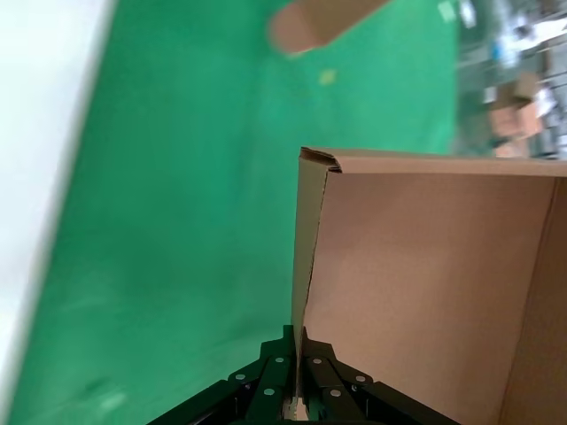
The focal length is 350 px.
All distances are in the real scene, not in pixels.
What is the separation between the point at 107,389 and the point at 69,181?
0.399ft

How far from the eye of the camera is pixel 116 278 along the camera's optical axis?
20.8 cm

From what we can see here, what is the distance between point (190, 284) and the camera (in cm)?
24.2

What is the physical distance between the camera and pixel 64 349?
186 mm

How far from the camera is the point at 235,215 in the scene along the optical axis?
27.4 cm

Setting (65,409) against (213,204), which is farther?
(213,204)

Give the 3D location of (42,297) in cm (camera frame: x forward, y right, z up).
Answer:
(18.2, -12.9, -4.4)

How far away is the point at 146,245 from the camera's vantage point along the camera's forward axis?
22.3 cm

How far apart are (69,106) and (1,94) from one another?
3.1 centimetres

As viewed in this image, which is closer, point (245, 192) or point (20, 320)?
point (20, 320)

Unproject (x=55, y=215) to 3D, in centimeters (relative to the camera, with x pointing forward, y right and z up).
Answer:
(19.0, -12.7, -0.1)

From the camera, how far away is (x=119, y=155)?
21.6 centimetres

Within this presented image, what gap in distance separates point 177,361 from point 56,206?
123 mm

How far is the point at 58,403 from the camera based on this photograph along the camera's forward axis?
18.2cm

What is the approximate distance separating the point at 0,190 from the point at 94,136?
2.21 inches

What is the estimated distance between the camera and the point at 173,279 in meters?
0.23
